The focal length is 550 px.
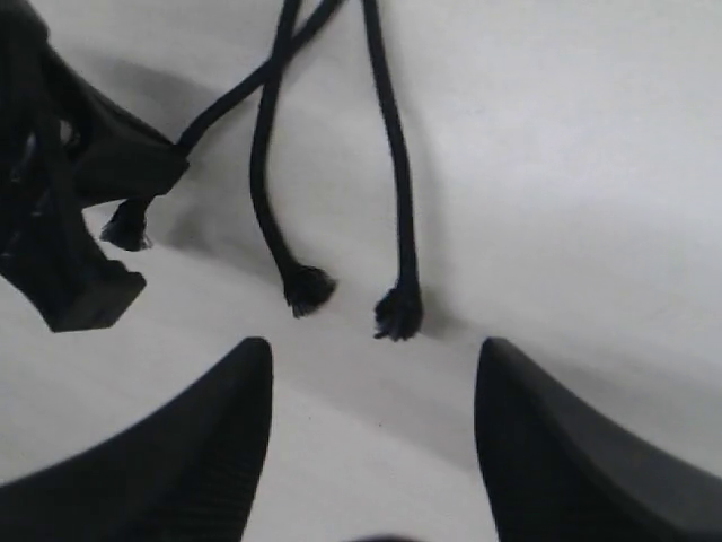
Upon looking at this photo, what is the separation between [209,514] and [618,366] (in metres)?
0.180

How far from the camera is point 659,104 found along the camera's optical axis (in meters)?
0.201

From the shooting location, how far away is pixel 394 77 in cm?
23.8

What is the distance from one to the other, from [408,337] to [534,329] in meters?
0.052

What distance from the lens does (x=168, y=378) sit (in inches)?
11.71

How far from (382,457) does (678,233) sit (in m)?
0.154

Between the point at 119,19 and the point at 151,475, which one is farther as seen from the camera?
the point at 119,19

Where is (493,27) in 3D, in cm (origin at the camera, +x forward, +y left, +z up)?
(22.1, -5.3, 8.7)

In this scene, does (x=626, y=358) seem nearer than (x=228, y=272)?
Yes

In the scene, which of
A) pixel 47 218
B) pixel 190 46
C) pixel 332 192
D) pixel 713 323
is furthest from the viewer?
pixel 190 46

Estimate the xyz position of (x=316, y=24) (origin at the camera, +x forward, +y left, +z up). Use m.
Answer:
(0.245, 0.019, 0.099)

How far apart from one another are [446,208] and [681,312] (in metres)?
0.095

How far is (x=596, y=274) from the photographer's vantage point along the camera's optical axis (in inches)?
8.41

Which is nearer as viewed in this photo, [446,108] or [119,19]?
[446,108]

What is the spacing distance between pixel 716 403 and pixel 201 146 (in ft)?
0.804

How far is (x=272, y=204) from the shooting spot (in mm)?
265

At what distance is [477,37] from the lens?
8.80 inches

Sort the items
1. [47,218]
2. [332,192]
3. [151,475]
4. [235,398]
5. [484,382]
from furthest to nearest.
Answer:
[332,192] → [47,218] → [484,382] → [235,398] → [151,475]

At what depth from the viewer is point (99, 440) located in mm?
322

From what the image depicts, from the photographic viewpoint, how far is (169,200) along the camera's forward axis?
0.288 meters

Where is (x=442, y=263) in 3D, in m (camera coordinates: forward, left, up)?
(0.236, -0.035, -0.006)

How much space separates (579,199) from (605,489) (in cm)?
16.7

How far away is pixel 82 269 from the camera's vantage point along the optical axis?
0.179 m
